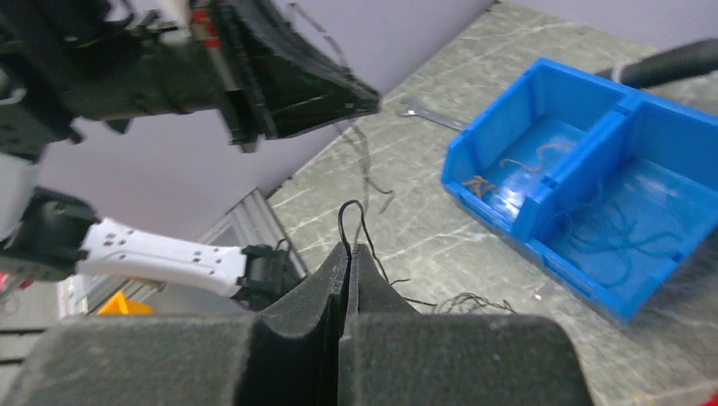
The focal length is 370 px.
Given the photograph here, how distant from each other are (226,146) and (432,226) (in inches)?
17.36

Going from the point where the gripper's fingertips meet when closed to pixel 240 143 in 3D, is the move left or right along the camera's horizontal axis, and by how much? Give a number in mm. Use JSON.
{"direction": "left", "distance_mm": 78}

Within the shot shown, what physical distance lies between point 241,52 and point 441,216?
46.7cm

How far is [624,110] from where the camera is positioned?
18.24 inches

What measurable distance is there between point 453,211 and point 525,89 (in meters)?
0.222

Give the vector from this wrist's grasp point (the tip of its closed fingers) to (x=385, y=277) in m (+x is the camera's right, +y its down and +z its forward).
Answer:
(0.039, 0.108, 0.459)

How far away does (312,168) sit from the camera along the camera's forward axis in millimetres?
808

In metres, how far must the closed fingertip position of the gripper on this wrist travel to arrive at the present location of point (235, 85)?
0.137

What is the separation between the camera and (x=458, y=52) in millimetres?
804

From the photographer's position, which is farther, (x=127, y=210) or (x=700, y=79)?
(x=127, y=210)

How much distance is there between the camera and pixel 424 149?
70.8 centimetres

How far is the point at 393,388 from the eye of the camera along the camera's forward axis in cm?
2.9

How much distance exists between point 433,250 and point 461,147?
171 mm

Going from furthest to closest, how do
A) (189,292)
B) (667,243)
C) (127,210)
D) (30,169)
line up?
(189,292), (127,210), (667,243), (30,169)

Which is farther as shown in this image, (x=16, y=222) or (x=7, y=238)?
(x=7, y=238)

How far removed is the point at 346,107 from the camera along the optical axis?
26.6cm

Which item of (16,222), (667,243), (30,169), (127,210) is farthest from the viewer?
(127,210)

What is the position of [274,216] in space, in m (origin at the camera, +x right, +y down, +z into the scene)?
(-0.194, 0.031, 0.783)

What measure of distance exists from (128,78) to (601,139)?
1.637 feet

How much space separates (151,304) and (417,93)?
74.4 centimetres

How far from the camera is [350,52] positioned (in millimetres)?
761

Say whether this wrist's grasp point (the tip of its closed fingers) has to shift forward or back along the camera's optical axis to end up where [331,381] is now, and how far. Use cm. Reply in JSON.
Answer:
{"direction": "back", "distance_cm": 9.1}

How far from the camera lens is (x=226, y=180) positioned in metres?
0.792

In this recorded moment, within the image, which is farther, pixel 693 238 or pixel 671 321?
pixel 671 321

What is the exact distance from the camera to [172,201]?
751mm

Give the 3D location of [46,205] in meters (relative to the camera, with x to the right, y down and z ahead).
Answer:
(-0.373, 0.005, 0.425)

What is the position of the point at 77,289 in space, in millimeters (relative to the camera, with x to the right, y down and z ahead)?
(-696, 214, 878)
